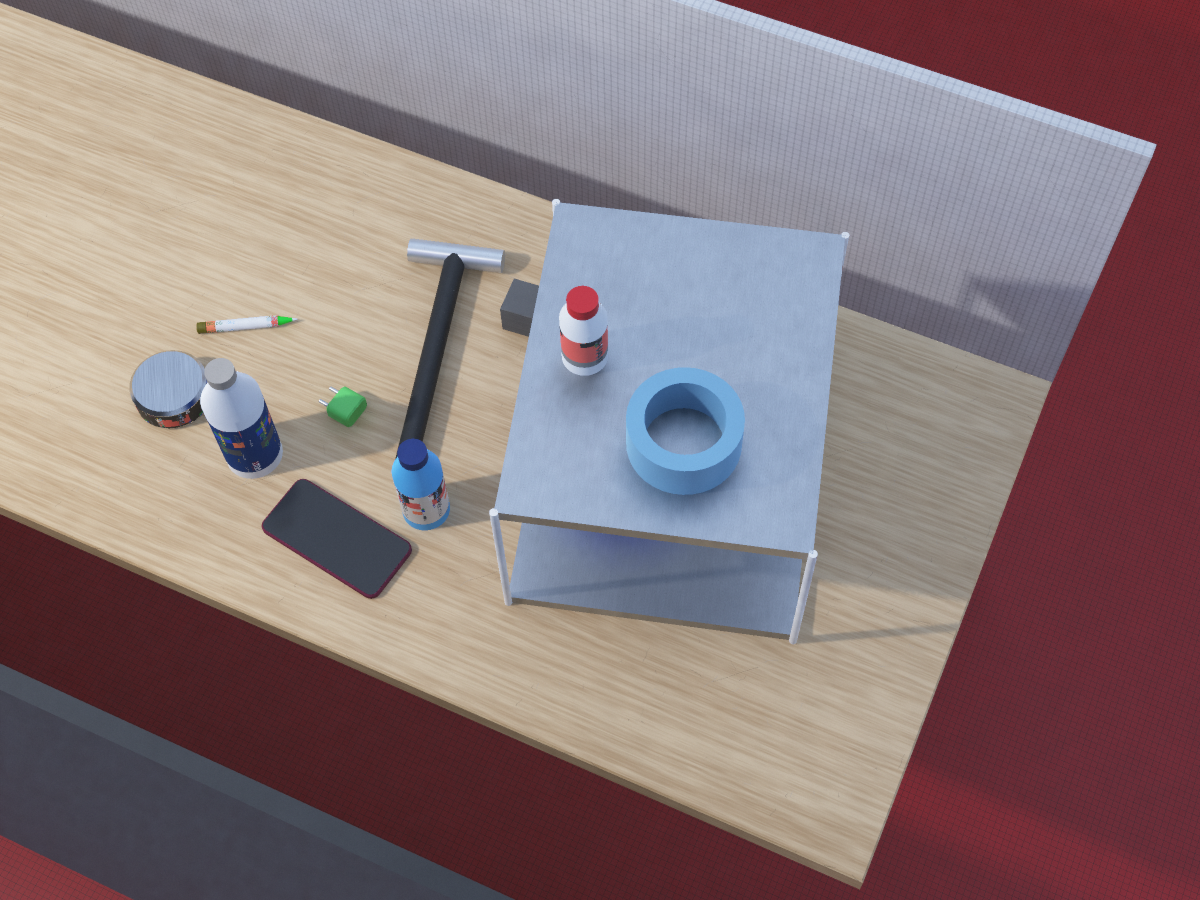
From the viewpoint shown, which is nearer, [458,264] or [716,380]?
[716,380]

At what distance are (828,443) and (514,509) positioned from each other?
1.415 ft

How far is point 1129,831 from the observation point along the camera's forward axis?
8.332 ft

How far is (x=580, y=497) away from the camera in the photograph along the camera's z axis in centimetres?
156.1

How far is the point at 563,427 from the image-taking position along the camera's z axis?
5.236 feet

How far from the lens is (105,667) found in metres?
2.691

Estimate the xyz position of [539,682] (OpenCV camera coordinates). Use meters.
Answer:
(-0.062, 0.237, 1.703)

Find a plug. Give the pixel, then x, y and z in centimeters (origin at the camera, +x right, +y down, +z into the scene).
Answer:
(345, 406), at (-27.9, -4.8, 183.1)

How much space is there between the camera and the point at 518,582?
1739 mm

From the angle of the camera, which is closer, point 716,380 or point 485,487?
point 716,380

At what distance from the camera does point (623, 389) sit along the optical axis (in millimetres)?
1615

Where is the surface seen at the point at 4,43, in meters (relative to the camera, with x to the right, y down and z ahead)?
(-0.754, -0.515, 2.115)

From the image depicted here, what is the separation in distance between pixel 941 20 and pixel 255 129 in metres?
1.729

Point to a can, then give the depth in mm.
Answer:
[168, 389], 1832 mm

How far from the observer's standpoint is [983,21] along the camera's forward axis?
329.8 cm

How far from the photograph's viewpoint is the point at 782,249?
1688 millimetres

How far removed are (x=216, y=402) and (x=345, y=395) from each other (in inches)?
7.07

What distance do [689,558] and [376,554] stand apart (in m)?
0.330

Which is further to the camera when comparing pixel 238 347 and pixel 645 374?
pixel 238 347
